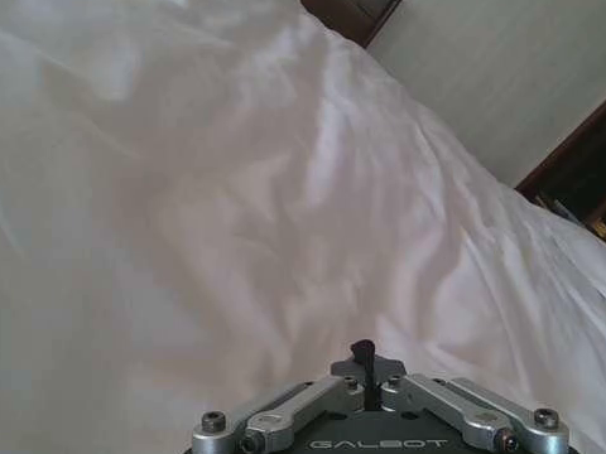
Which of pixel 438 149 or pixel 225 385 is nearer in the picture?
pixel 225 385

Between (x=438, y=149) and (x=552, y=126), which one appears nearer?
(x=438, y=149)

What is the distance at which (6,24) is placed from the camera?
0.824 feet

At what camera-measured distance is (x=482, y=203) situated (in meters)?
0.858

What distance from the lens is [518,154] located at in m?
3.467

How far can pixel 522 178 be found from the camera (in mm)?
3546

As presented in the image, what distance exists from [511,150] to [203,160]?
3.537m

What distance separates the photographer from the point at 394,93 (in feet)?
3.595

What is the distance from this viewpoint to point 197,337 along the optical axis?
206 mm

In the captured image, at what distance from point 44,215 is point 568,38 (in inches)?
142.67

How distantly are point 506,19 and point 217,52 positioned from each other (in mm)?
3153

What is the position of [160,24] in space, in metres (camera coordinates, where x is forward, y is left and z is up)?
(0.396, 0.108, 0.154)

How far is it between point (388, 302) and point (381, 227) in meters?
0.107

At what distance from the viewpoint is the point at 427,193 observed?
0.615m

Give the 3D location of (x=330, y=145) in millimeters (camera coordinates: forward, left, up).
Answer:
(510, -28, 82)

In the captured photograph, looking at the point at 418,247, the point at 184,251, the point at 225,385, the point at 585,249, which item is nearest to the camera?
the point at 225,385

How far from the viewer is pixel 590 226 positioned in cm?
237.9
